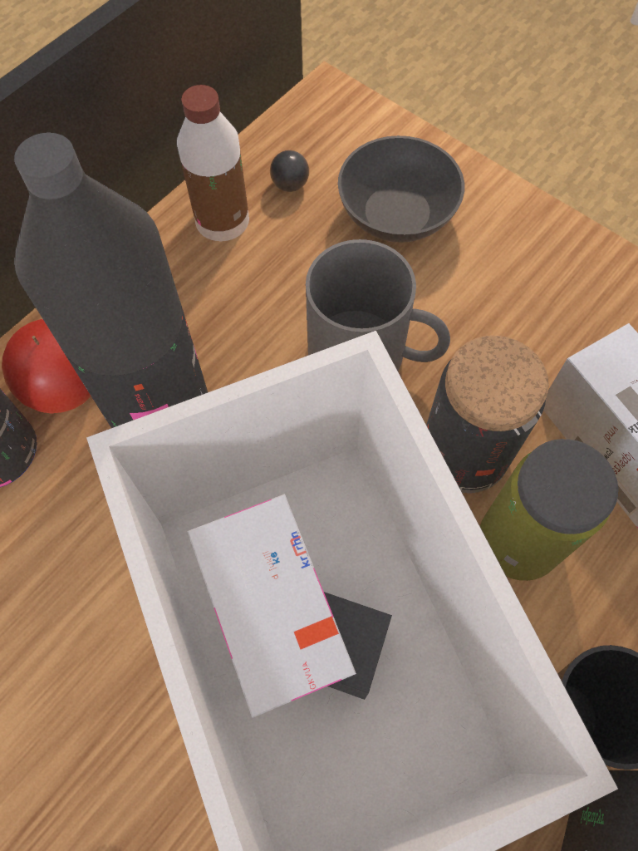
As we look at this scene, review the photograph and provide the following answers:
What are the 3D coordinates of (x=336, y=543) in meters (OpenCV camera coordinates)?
(0.014, 0.096, 0.614)

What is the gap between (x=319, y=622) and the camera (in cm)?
46.0

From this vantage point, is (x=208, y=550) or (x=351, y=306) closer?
(x=208, y=550)

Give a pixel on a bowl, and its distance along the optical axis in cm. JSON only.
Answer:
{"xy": [400, 188], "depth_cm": 76.5}

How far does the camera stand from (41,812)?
1.763ft

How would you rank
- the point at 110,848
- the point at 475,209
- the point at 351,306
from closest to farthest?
the point at 110,848 → the point at 351,306 → the point at 475,209

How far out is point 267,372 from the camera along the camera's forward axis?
19.31 inches

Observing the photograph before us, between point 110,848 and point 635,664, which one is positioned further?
point 110,848

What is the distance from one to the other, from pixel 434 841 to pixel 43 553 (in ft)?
1.228

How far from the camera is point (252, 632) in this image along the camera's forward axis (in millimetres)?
457

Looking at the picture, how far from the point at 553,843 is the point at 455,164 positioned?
1.907ft

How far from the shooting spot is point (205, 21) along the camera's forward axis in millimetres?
724

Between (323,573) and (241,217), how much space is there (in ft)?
1.157

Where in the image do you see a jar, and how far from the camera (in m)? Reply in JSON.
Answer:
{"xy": [549, 508], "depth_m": 0.481}

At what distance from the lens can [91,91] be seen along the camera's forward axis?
66.6cm

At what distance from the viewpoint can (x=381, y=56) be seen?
1812 mm

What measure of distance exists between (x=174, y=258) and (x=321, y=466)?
26.3 centimetres

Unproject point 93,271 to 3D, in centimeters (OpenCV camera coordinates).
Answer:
(-12.7, -8.7, 42.3)

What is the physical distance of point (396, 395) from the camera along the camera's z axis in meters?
0.483
